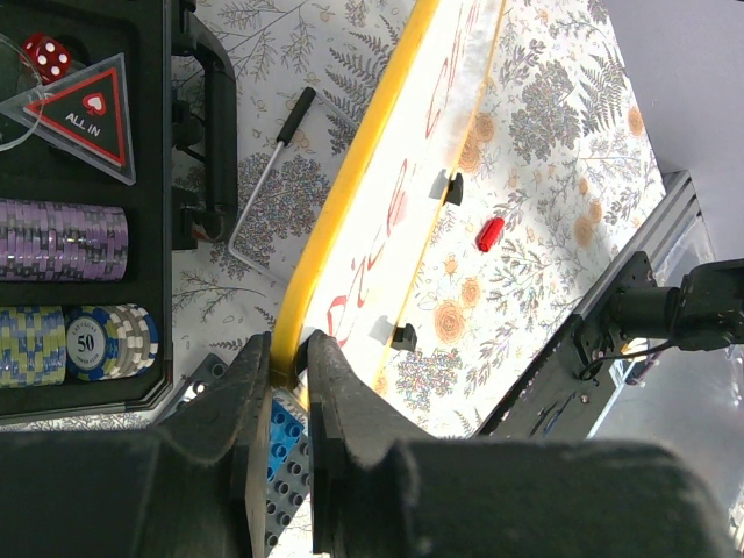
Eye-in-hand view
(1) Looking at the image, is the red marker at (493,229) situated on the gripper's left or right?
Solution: right
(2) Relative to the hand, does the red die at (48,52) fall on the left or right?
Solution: left
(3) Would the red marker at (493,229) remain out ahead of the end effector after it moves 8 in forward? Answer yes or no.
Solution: yes
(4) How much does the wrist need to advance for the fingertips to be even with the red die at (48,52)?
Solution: 16.6 cm
